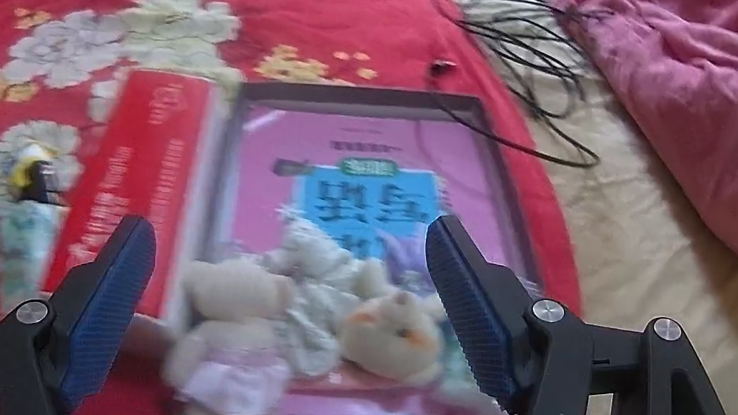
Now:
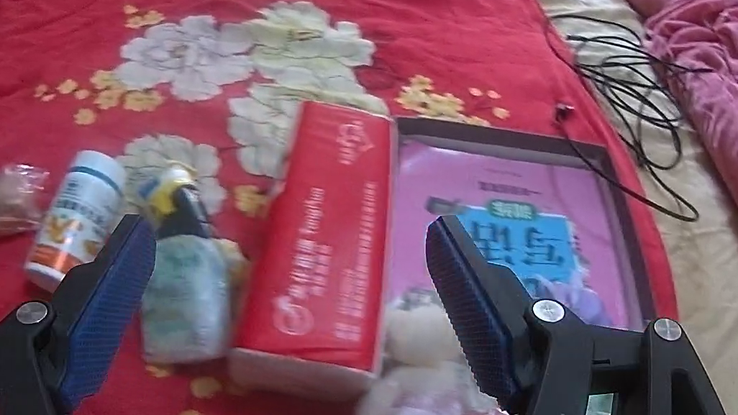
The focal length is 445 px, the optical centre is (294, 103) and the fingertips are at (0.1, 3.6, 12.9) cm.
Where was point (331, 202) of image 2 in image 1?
[136, 159]
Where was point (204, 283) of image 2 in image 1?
[37, 243]
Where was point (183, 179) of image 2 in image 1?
[40, 156]
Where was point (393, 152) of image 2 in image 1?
[220, 114]
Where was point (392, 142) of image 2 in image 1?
[214, 103]
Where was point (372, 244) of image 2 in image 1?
[170, 196]
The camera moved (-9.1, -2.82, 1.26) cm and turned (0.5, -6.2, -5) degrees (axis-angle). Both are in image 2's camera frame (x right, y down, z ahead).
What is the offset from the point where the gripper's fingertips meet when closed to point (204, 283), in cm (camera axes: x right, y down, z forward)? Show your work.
In image 1: (37, 243)
Lens distortion: too large to triangulate
Depth by eye ≈ 24.9 cm
Right of the camera ≈ -5.5 cm
Down from the camera ≈ 10.9 cm
Offset = (right, down, depth) - fingertips = (-5.5, 10.9, 24.9) - (0.1, 3.6, 12.9) = (-5.6, 7.3, 12.0) cm
Would the fingertips close on that exact spot? no
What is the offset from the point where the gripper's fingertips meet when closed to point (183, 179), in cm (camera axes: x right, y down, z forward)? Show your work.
In image 1: (40, 156)
Lens distortion: too large to triangulate
Depth by eye ≈ 32.1 cm
Right of the camera ≈ -8.3 cm
Down from the camera ≈ 5.7 cm
Offset = (right, down, depth) - fingertips = (-8.3, 5.7, 32.1) - (0.1, 3.6, 12.9) = (-8.4, 2.1, 19.2) cm
Would the fingertips close on that exact spot? no
